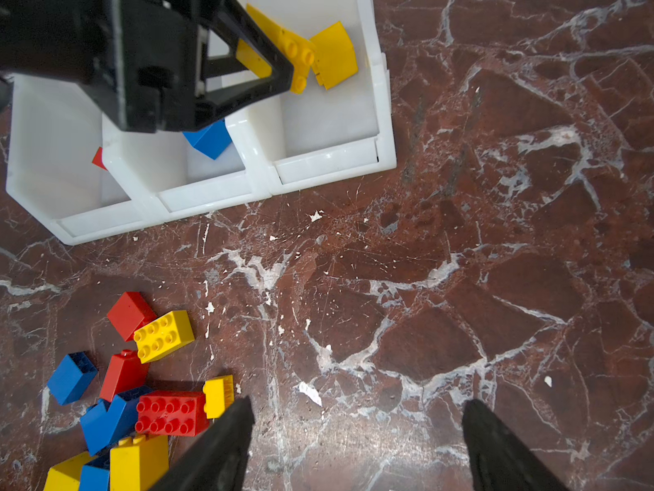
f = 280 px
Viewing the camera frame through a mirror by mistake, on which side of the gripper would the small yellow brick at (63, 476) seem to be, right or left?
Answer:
right
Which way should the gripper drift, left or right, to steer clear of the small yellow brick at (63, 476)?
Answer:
right
